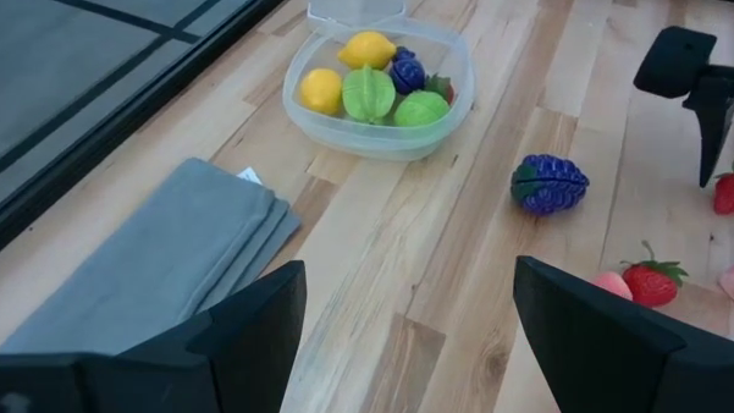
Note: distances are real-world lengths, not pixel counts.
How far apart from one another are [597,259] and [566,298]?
26.8 cm

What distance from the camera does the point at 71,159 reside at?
0.365 meters

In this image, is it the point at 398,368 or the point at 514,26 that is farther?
the point at 514,26

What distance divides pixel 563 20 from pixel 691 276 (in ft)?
1.155

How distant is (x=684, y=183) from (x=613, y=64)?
0.171 metres

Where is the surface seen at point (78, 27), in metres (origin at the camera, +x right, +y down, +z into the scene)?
(-1.544, -0.959, 2.116)

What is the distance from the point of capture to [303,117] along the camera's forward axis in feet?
1.142

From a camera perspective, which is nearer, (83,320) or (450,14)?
(83,320)

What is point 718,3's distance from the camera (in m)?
0.506

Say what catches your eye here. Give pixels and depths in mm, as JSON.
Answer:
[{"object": "tupperware", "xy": [374, 87], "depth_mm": 365}]

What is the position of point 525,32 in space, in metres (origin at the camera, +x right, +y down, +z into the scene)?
(0.196, -0.214, 0.482)

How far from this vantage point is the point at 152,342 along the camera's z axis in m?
0.063

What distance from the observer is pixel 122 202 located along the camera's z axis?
1.167ft

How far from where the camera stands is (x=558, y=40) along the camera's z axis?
47.0 cm

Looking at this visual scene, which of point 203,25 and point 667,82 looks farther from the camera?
point 203,25

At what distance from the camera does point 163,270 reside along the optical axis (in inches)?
12.00

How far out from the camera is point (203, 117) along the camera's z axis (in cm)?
41.5

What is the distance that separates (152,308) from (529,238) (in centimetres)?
29.4
